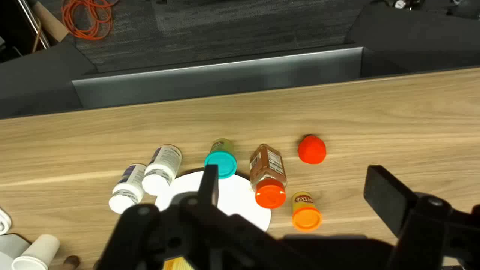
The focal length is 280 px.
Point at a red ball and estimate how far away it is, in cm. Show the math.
Pixel: (312, 148)
Endpoints: (301, 142), (323, 159)
Span in the image = sqrt((323 - 301)^2 + (159 - 142)^2) = 28 px
Actual span: about 4.4 cm
Depth = focal length * actual span / span in the image = 280 * 4.4 / 28 = 44.0 cm
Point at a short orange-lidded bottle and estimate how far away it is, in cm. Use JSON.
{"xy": [267, 168], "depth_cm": 40.5}
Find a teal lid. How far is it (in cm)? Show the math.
Pixel: (220, 158)
Endpoints: (210, 152), (233, 174)
Span in the image = sqrt((233 - 210)^2 + (174 - 152)^2) = 32 px
Actual span: about 5.0 cm
Depth = focal length * actual span / span in the image = 280 * 5.0 / 32 = 43.8 cm
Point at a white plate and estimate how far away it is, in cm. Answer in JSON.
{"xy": [237, 203], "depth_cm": 53.3}
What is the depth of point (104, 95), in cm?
132.2
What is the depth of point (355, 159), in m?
0.479
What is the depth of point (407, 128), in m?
0.449
